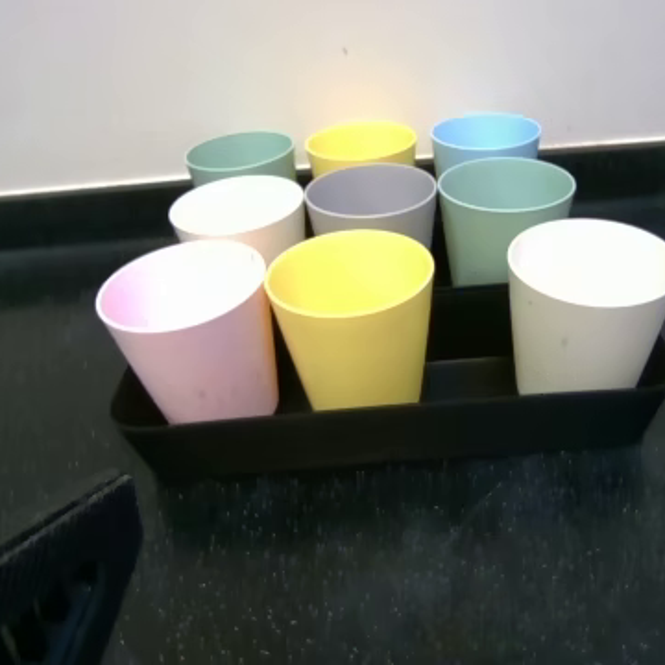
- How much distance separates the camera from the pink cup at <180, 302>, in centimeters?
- 29.8 centimeters.
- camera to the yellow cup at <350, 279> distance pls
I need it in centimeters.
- 30.3 centimeters.
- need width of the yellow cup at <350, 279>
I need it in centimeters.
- 6.3 centimeters.
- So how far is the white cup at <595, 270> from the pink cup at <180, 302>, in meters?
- 0.205 meters.
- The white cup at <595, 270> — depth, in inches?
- 11.3 inches.
